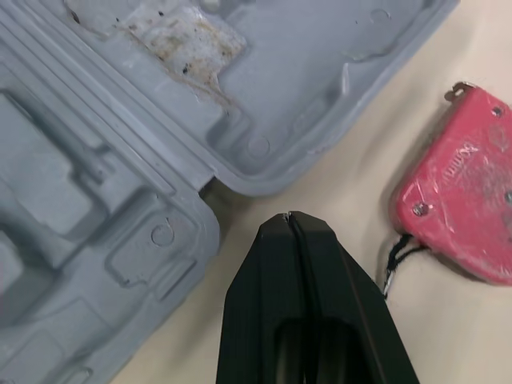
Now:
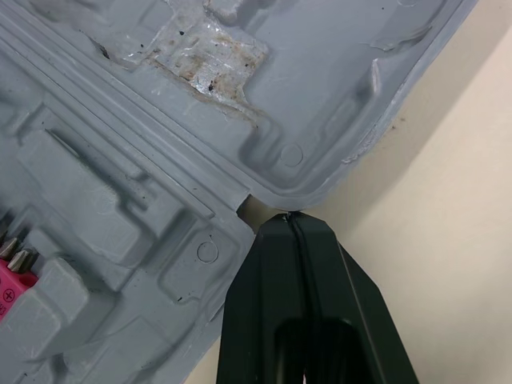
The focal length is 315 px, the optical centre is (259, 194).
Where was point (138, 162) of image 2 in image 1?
moved
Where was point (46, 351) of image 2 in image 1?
out of view
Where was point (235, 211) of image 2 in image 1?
moved
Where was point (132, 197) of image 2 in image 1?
moved
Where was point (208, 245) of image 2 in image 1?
moved
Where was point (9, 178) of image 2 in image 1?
out of view
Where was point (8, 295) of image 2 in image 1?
out of view
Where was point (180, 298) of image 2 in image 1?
moved
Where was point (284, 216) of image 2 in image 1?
on the gripper
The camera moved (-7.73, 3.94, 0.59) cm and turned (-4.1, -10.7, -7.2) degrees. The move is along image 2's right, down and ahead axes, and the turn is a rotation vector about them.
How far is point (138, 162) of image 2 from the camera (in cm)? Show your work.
Match in image 1: it moved, so can't triangulate
Depth ≈ 10.8 cm
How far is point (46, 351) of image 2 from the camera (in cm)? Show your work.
Match in image 1: out of view, so can't triangulate
Depth ≈ 10.7 cm
